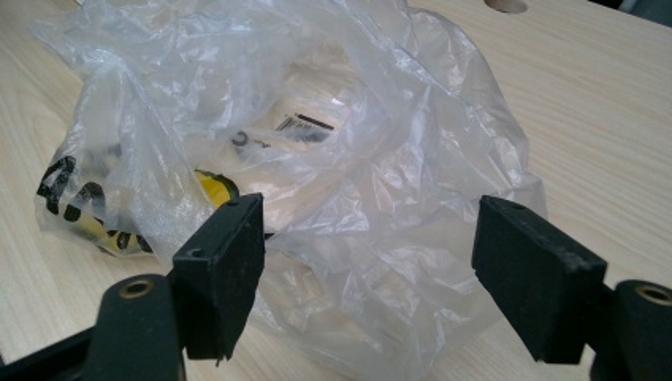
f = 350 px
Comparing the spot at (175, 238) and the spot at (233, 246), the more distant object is the spot at (175, 238).
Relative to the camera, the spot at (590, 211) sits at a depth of 215 mm.
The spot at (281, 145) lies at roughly 237 mm from the camera.
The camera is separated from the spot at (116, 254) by 179 mm.
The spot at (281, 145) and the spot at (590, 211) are 204 mm apart.
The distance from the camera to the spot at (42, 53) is 304 mm.
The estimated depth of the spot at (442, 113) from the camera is 171 mm.
